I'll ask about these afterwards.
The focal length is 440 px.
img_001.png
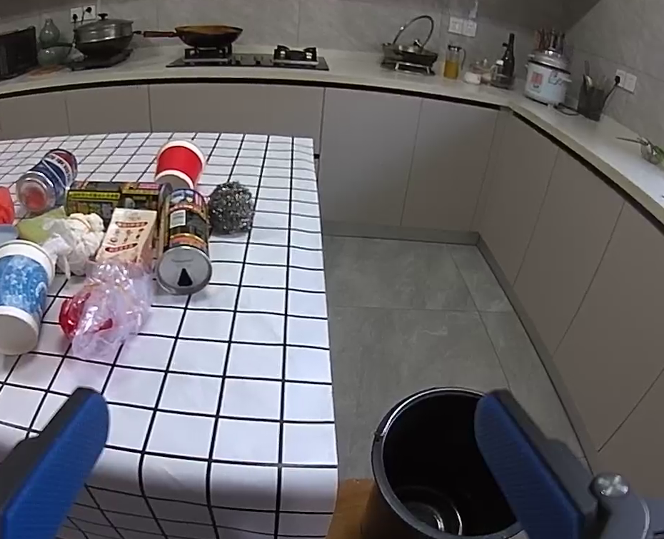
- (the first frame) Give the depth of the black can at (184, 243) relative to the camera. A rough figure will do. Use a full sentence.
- The scene depth at the black can at (184, 243) is 0.37 m.
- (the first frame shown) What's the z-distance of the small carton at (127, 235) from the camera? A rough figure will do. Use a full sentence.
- As far as I can tell, the small carton at (127, 235) is 0.39 m from the camera.
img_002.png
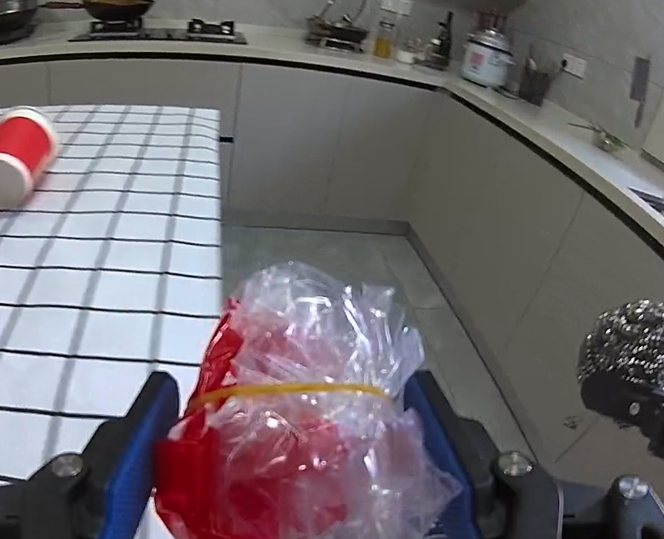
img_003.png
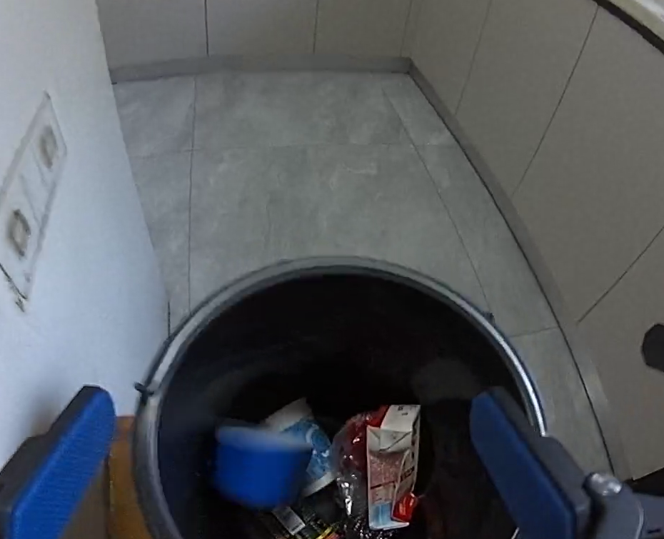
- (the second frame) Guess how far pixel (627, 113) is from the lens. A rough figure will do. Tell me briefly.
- Looking through the camera, pixel (627, 113) is about 1.40 m away.
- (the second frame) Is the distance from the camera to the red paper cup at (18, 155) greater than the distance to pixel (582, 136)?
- no
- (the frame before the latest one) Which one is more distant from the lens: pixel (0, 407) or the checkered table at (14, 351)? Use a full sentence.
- Comparing the checkered table at (14, 351) and pixel (0, 407), the more distant object is the checkered table at (14, 351).
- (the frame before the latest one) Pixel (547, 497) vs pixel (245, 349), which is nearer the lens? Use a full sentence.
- Of pixel (547, 497) and pixel (245, 349), the camera is closer to pixel (547, 497).
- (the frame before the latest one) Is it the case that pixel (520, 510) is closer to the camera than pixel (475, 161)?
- yes
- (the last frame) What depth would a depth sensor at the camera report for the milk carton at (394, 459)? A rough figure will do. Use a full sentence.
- The milk carton at (394, 459) appears at a camera distance of 0.34 m.
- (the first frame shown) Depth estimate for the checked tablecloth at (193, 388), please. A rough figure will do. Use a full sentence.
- The distance from the camera to the checked tablecloth at (193, 388) comes out to 0.29 m.
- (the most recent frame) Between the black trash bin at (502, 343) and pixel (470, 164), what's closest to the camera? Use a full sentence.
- Of the black trash bin at (502, 343) and pixel (470, 164), the lower depth value goes to the black trash bin at (502, 343).
